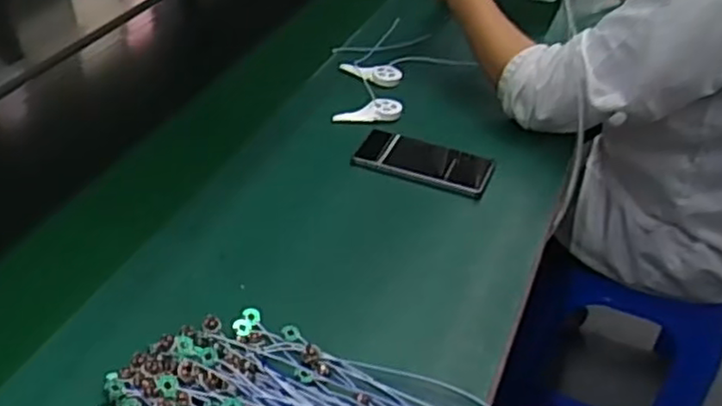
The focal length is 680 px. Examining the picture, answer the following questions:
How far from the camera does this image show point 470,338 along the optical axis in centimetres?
66.3

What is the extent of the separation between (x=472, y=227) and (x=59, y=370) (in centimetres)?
46.3

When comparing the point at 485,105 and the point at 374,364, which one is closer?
the point at 374,364

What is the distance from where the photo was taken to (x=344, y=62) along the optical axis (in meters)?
1.054

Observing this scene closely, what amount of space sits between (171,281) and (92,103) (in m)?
1.650

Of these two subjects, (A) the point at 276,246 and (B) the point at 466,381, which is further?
(A) the point at 276,246

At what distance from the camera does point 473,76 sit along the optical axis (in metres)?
0.996

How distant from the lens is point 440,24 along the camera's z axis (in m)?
1.180

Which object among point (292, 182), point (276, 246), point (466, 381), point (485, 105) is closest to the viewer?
point (466, 381)

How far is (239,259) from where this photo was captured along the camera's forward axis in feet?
2.322

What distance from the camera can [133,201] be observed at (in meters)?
0.768

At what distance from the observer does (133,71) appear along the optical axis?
6.756ft

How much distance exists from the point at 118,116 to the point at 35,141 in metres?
0.301

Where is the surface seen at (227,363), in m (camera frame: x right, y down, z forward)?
(-0.118, 0.140, 0.577)

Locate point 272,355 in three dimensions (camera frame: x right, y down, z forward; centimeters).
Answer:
(-8.1, 13.9, 60.5)

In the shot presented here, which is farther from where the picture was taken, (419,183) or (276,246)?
(419,183)

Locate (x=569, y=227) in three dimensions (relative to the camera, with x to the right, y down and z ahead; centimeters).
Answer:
(32.1, 4.0, 111.7)

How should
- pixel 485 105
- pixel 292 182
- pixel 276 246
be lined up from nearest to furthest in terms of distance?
1. pixel 276 246
2. pixel 292 182
3. pixel 485 105

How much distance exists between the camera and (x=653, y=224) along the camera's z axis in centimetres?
104.6

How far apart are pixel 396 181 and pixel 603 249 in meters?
0.425

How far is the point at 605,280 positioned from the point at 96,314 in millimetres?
839

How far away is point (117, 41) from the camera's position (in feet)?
6.701

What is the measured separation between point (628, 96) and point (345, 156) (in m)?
0.329
